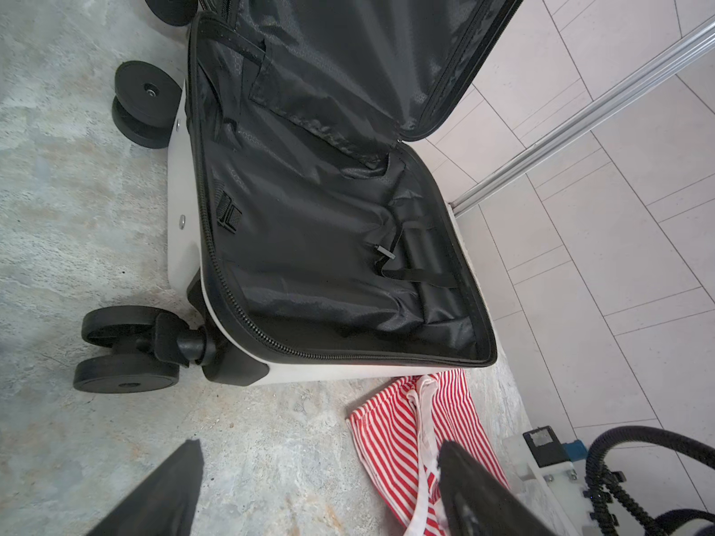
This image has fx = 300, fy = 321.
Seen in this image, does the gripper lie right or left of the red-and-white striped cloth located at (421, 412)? left
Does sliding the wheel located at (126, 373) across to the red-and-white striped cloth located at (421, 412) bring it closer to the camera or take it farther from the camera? farther
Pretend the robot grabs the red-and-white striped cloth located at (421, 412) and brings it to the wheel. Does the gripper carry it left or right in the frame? left
